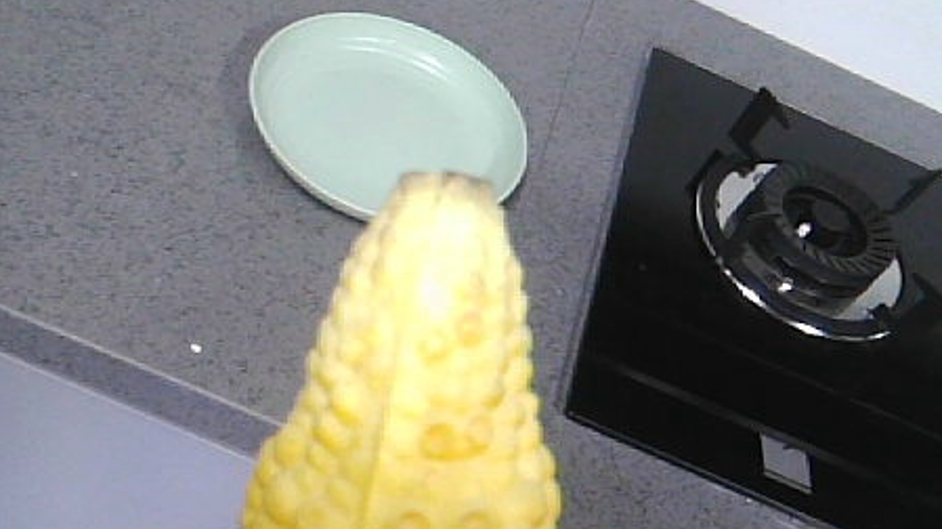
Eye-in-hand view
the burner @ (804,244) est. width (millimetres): 155
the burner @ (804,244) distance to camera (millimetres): 720
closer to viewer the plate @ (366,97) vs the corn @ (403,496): corn
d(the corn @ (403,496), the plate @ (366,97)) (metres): 0.61
